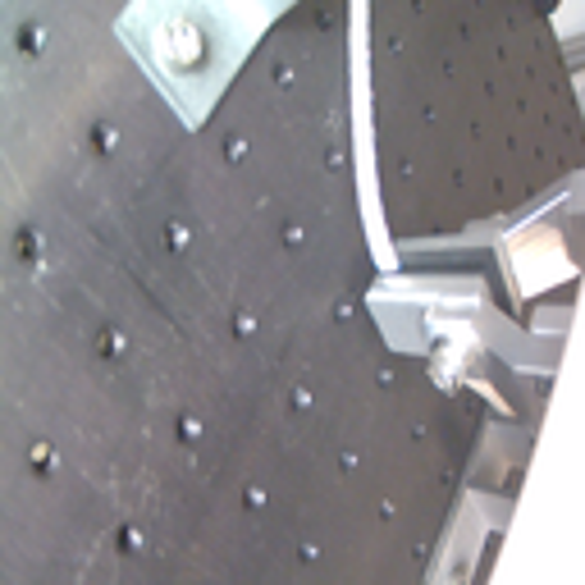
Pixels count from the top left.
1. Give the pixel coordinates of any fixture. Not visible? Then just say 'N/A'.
(198, 43)
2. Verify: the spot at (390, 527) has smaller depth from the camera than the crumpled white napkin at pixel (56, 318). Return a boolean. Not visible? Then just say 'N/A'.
N/A
